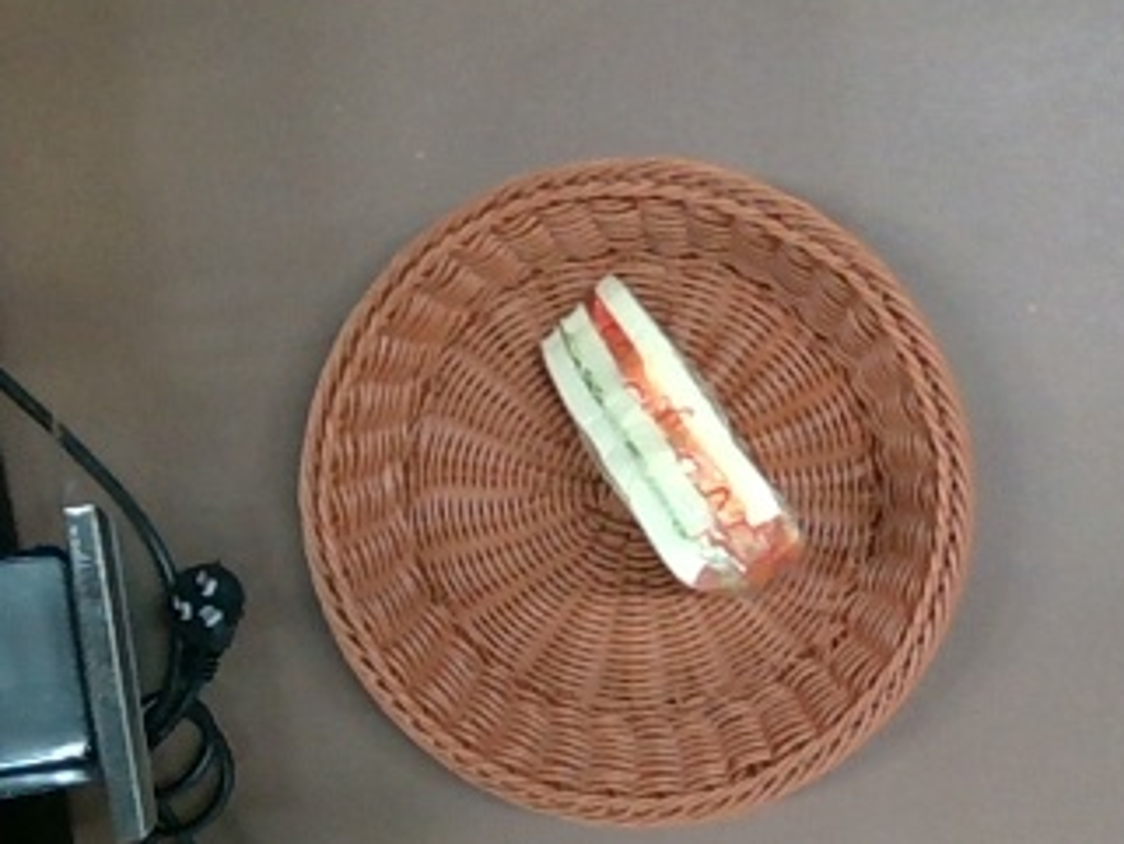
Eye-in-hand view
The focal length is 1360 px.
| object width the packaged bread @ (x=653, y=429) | 0.055 metres |
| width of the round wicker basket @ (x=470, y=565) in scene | 0.291 metres |
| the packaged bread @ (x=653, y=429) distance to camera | 0.570 metres |
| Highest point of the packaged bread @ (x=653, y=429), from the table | 0.081 metres |
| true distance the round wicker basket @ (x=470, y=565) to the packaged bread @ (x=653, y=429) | 0.120 metres |
